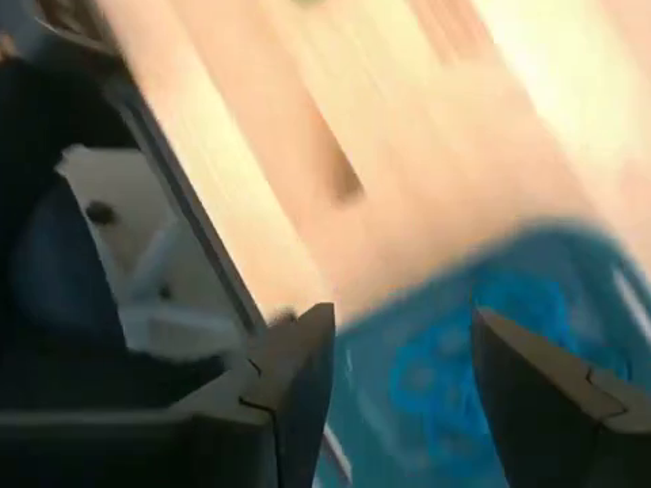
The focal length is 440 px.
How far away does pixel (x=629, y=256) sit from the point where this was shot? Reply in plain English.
Depth: 19.5 cm.
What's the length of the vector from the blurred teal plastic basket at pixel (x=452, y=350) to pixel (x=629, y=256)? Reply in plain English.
About 9.6 cm.
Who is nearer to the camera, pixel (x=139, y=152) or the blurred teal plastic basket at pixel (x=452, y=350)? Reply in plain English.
The blurred teal plastic basket at pixel (x=452, y=350) is nearer.
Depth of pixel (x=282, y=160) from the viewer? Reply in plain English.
The depth is 25.3 cm.
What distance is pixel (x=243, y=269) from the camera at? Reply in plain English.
The camera is 26.6 cm from pixel (x=243, y=269).
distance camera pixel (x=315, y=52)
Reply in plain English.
Pixel (x=315, y=52) sits about 24.2 cm away.
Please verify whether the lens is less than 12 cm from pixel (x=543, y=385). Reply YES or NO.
YES
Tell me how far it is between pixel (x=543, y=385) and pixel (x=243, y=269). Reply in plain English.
Close to 21.4 cm.
